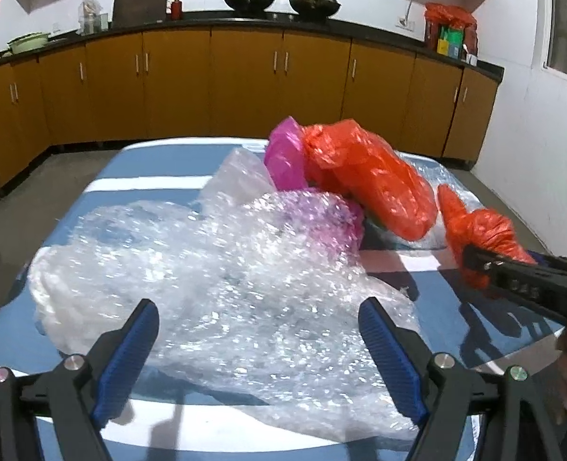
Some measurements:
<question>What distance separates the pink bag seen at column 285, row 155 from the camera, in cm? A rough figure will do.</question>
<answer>Close to 23 centimeters.</answer>
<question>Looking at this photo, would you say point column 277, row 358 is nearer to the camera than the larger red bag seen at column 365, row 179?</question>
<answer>yep</answer>
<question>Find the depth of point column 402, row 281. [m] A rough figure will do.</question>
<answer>About 0.23 meters.</answer>
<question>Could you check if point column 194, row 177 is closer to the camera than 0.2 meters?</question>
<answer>nope</answer>
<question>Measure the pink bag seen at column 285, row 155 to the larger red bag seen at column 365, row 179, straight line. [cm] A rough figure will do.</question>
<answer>I get 7 centimeters.</answer>
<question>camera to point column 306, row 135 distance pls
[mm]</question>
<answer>232 millimeters from the camera.</answer>
